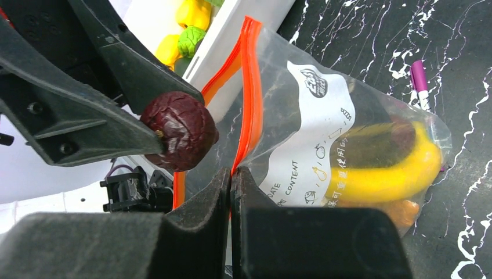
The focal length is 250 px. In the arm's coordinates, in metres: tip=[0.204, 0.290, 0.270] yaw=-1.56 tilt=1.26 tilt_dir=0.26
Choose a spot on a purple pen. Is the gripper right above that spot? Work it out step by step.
Purple pen: pixel (417, 72)
Where the gripper would land: (351, 197)
Offset right in the picture ≈ 0.105 m
Offset up in the picture ≈ 0.147 m
Picture right, in the arm's axes = (cos(yaw), sin(yaw)) = (cos(-1.56), sin(-1.56)) = (0.011, -1.000)
Picture up, in the arm's axes = (-sin(yaw), cos(yaw)) = (1.000, 0.011)
Move = offset right * picture right + offset up * picture up = 0.105 * (0.011, -1.000) + 0.147 * (1.000, 0.011) = (0.148, -0.103) m
Goal = tip + move = (0.204, 0.290) + (0.148, -0.103) = (0.352, 0.187) m
Distance to move = sqrt(0.148^2 + (-0.103)^2) = 0.180 m
Lined up (within 0.02 m)? 0.180 >= 0.02, so no
